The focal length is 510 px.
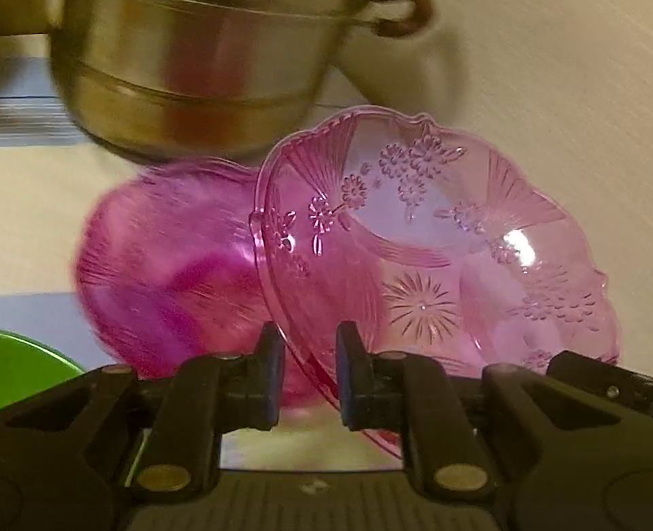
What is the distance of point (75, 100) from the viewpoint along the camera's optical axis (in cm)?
34.9

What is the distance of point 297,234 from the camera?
20.9cm

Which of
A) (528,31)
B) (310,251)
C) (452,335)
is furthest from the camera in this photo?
(528,31)

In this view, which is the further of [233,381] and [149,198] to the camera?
[149,198]

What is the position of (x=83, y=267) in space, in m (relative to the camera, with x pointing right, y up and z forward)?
(-0.130, -0.003, 0.250)

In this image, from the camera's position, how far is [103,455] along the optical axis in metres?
0.07

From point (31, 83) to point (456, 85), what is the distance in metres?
0.43

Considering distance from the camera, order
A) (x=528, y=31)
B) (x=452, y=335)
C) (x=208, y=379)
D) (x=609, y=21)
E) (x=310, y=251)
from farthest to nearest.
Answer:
(x=528, y=31), (x=609, y=21), (x=452, y=335), (x=310, y=251), (x=208, y=379)

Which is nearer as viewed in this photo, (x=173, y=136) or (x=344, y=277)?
(x=344, y=277)

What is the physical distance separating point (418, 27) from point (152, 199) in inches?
9.86

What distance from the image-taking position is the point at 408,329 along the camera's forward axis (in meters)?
0.23

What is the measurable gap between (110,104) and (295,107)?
0.15 metres

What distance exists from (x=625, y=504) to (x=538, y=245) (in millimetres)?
213

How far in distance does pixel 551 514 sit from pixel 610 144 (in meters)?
0.39

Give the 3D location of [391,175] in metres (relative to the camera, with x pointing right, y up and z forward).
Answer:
(0.032, 0.044, 0.246)

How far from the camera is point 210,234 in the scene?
0.33 m

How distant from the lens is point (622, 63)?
0.33m

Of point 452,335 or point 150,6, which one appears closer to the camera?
point 452,335

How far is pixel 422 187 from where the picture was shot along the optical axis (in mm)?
251

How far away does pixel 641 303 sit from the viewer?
1.162ft

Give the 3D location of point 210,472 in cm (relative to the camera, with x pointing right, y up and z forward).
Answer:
(-1.6, -2.9, 6.5)

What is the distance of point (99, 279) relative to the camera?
0.26 m

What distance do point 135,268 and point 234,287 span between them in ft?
0.21
